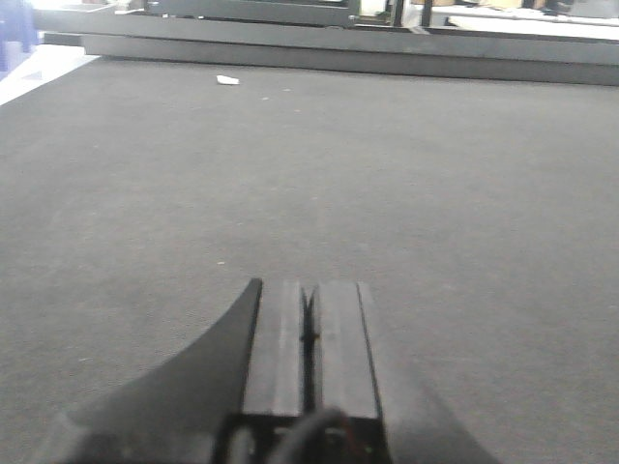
Input: Estimate the distance from the camera to the spot at pixel (248, 75). Answer in millimetres.
Output: About 899 millimeters
Input: Estimate the distance from the camera to the spot at pixel (439, 121). Answer in millimetres.
Output: About 710 millimeters
Input: Estimate the distance from the camera to the spot at pixel (388, 80). Answer in millimetres.
Output: About 930 millimeters
Input: Estimate the distance from the camera to the spot at pixel (361, 438). Answer in millimetres.
Output: About 71 millimeters
Input: Estimate the distance from the camera to the spot at pixel (364, 133). Answer in millimetres.
Output: About 640 millimeters
Input: Estimate the distance from the camera to the spot at pixel (375, 210). Answer in millimetres.
Output: About 448 millimeters
